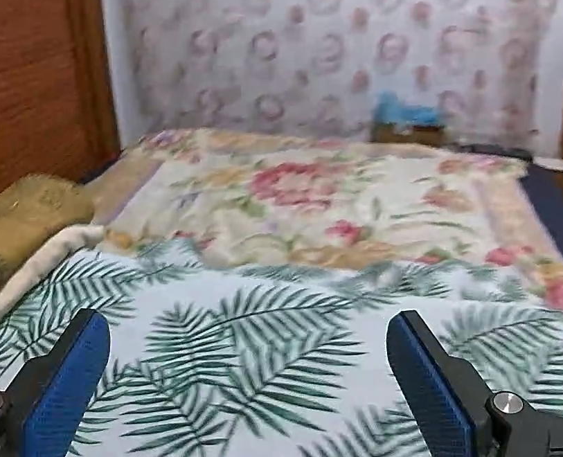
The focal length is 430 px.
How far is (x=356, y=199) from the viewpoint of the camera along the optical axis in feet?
3.740

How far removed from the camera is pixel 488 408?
0.080 m

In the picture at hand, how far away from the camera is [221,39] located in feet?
6.328

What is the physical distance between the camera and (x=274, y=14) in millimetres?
1834

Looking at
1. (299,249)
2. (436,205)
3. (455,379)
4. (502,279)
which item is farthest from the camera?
(436,205)

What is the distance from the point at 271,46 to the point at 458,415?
6.717 feet

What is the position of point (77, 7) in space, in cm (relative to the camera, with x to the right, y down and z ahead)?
(-60.2, -65.9, 105.4)

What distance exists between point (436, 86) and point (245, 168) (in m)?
1.156

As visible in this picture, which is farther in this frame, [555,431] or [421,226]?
[421,226]

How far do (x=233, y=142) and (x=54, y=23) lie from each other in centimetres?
72.5

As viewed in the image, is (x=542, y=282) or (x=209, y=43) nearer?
(x=542, y=282)

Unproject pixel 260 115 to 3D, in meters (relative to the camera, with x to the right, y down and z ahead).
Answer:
(-0.104, -0.567, 2.102)

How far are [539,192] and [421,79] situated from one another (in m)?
0.955

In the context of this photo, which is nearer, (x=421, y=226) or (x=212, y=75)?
(x=421, y=226)

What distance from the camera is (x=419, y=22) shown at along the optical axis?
175.6 centimetres

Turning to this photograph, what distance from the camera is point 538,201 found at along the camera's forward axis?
1.118 meters

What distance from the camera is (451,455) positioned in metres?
0.081

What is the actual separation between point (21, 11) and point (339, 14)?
1.408 meters

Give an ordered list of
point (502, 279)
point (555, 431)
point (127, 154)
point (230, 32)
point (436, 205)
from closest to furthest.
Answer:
point (555, 431)
point (502, 279)
point (436, 205)
point (127, 154)
point (230, 32)

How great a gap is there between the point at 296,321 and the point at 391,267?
0.502m

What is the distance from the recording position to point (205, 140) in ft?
4.778

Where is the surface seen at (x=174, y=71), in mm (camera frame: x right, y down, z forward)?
(-538, -799, 2038)

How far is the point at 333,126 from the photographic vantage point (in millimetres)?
2076
